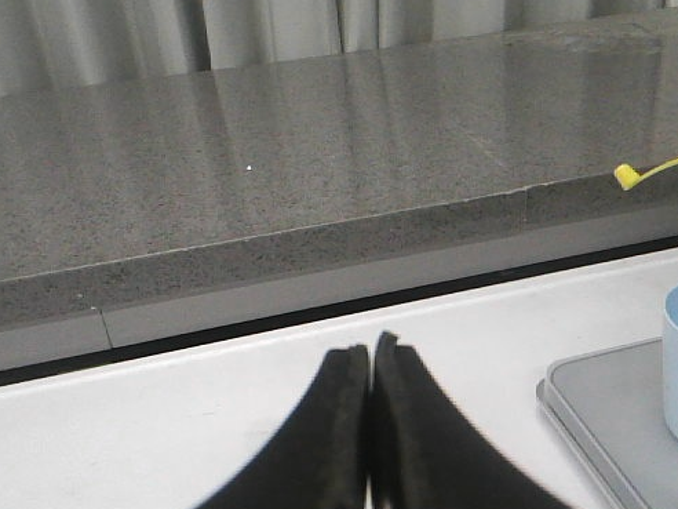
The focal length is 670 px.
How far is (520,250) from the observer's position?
2.064 ft

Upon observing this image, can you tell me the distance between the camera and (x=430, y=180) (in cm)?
61.6

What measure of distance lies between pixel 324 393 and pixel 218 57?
1.060m

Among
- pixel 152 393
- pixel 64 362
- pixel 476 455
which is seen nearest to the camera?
pixel 476 455

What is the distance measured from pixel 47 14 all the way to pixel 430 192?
72.9cm

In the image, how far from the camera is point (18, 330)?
558 mm

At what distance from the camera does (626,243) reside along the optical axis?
654mm

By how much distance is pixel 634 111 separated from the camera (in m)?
0.726

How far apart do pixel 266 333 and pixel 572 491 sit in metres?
0.285

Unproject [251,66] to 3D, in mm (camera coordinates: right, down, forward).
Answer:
(-142, -305, 1100)

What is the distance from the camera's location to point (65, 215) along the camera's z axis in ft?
2.066

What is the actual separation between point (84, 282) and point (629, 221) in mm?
491

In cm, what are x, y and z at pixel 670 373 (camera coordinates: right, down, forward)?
(18.9, 6.8, 38.3)

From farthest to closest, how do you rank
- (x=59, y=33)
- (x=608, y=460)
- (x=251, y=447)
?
1. (x=59, y=33)
2. (x=251, y=447)
3. (x=608, y=460)

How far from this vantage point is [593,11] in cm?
120.8

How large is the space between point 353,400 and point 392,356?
0.016 m

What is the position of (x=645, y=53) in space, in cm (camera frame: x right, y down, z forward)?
(43.1, -28.3, 93.0)

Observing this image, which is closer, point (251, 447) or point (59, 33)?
point (251, 447)

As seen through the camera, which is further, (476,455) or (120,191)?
(120,191)

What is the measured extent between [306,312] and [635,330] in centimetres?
28.0

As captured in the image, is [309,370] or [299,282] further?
[299,282]

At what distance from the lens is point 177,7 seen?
40.46 inches

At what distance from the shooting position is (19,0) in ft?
3.321
